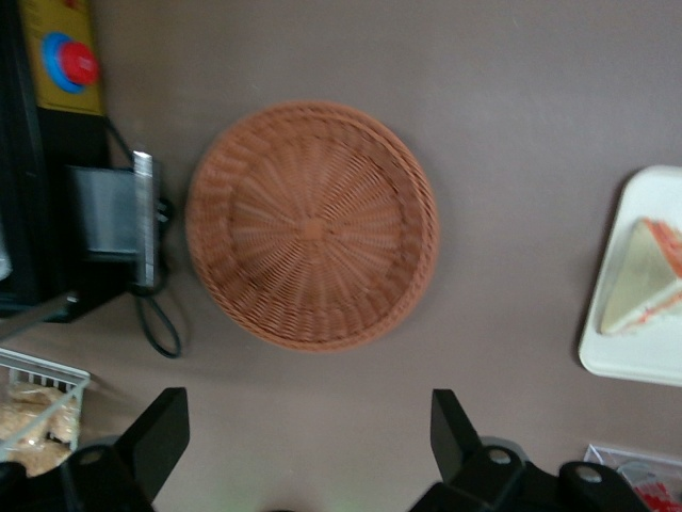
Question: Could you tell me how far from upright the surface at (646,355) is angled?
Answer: 89 degrees.

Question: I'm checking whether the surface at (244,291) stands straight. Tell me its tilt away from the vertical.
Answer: 36 degrees.

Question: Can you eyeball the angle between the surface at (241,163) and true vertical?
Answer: 37 degrees.

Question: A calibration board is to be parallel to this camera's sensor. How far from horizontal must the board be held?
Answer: 16 degrees.

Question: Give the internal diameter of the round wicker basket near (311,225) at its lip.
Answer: 273 millimetres.

